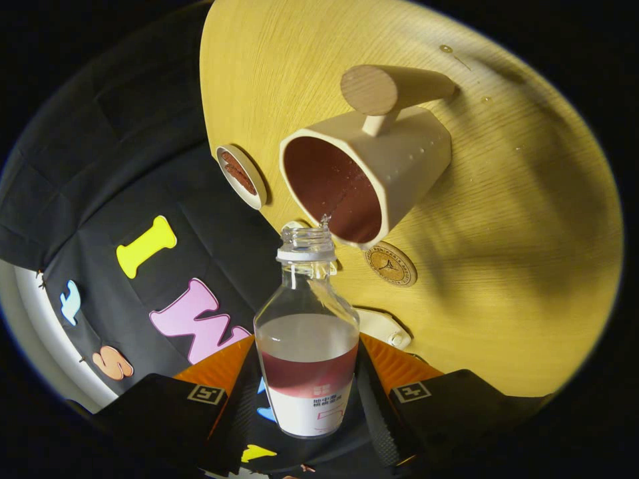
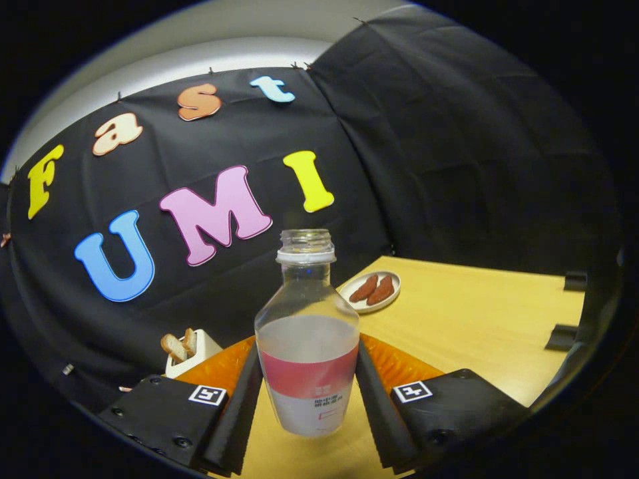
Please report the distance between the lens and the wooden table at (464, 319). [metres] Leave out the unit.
0.38
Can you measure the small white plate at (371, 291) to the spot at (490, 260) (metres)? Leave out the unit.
0.68
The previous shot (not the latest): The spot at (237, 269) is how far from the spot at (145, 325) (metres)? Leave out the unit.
0.46
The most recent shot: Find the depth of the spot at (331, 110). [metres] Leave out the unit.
1.04
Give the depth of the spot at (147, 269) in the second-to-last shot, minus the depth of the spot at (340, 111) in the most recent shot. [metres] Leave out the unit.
-0.41
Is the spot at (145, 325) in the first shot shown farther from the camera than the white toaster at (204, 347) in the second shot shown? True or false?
true
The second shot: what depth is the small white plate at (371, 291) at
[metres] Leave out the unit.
0.63
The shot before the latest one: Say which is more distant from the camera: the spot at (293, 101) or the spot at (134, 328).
spot at (134, 328)
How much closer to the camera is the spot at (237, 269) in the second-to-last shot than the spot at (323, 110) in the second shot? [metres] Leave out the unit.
0.32
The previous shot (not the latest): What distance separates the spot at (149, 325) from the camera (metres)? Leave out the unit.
0.56
